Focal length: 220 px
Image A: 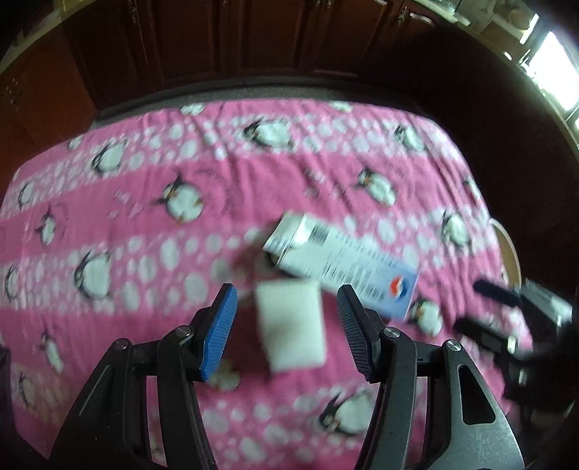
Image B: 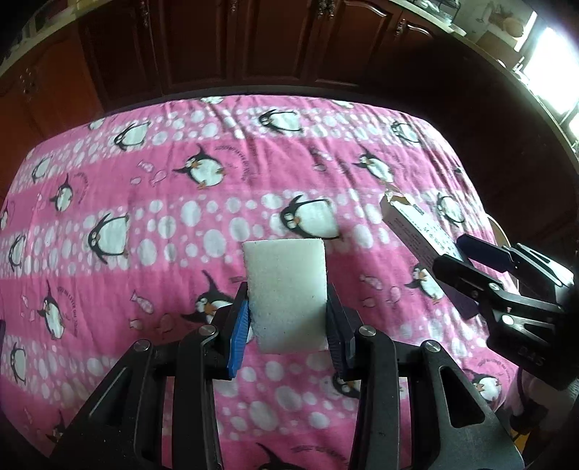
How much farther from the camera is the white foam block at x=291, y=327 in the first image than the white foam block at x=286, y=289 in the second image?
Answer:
2.4 centimeters.
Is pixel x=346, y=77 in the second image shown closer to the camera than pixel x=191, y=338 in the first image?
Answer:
No.
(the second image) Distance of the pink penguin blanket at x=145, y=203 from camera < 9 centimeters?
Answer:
No.
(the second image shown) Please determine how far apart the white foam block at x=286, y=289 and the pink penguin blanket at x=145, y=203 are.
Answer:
16.4 centimeters.
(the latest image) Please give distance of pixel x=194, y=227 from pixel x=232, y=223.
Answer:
3.4 centimeters.
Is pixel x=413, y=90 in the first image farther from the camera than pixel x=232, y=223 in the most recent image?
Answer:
Yes.
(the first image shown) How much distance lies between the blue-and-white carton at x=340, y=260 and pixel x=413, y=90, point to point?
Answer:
161.7 centimeters.
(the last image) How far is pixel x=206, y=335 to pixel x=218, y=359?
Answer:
1.1 centimeters.
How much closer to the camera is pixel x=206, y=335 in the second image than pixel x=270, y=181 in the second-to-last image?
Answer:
12.4 centimeters.
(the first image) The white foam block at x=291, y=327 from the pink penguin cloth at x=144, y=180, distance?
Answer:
18.8 centimeters.
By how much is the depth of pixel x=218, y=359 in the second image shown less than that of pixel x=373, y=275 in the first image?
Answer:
9.3 centimeters.
